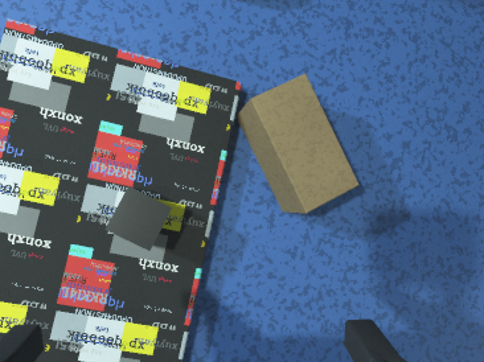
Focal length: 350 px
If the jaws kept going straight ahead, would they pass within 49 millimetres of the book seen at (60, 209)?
No
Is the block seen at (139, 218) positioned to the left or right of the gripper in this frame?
Left
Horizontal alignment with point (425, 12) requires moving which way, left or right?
Right
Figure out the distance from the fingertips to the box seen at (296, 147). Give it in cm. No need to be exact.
Roughly 15 centimetres
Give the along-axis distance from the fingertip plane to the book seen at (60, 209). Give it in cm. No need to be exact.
Roughly 13 centimetres
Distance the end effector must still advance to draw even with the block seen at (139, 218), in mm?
Roughly 103 millimetres
